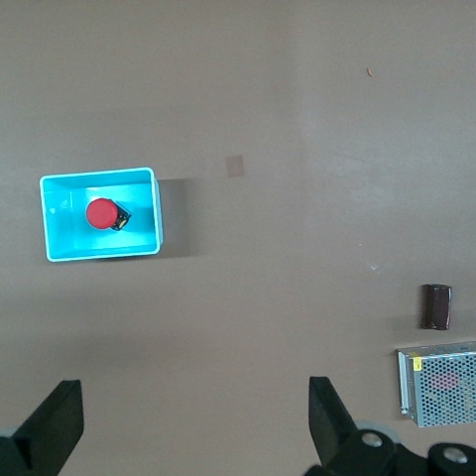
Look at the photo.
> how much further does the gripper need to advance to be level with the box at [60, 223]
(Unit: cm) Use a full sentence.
Looking down the gripper's axis, the fingertips are behind the box at [60, 223] by 36 centimeters.
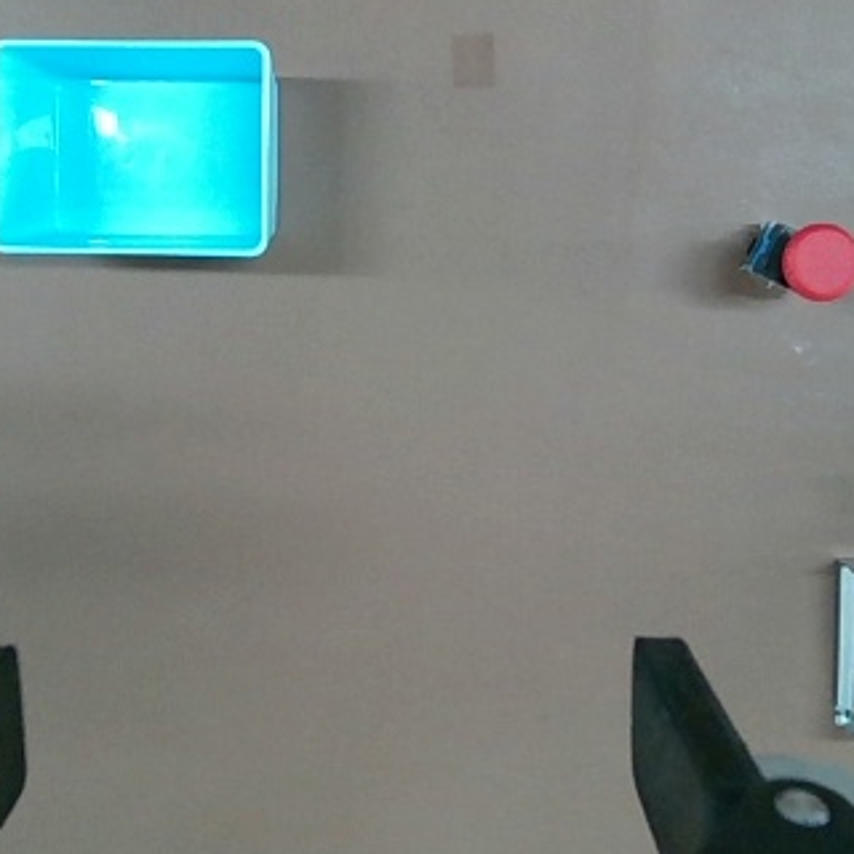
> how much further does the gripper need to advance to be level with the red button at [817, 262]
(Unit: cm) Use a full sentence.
Looking down the gripper's axis, the fingertips are behind the red button at [817, 262] by 35 centimeters.
